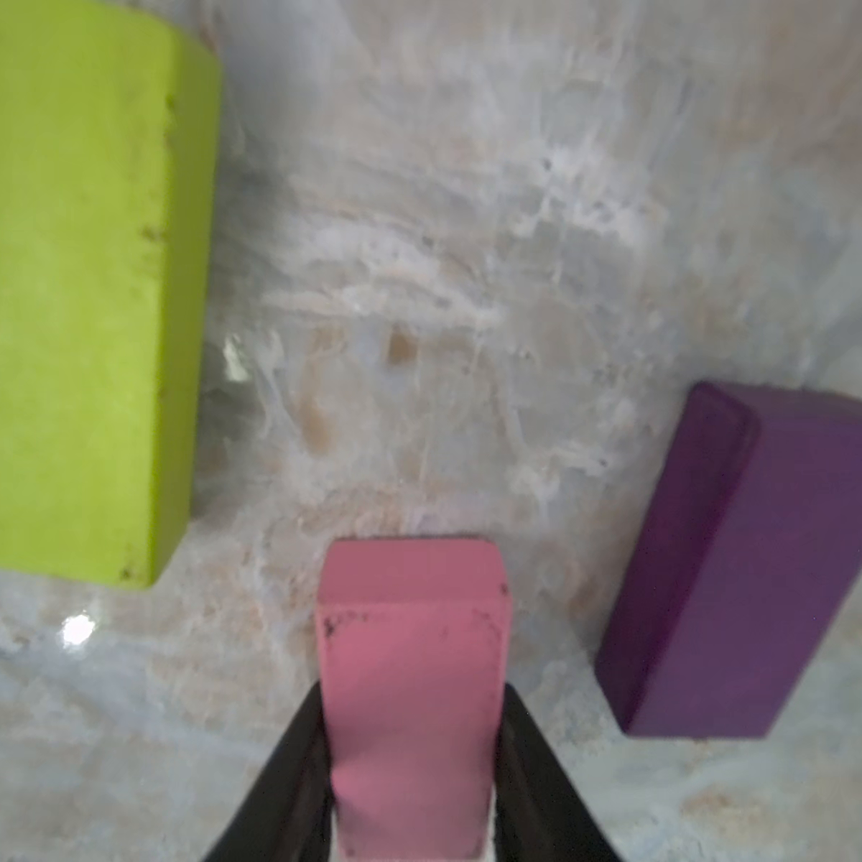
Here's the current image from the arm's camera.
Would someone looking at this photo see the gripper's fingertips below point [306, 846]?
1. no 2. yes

1

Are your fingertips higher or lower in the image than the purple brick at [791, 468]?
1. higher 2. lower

2

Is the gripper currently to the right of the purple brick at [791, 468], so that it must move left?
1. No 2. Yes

1

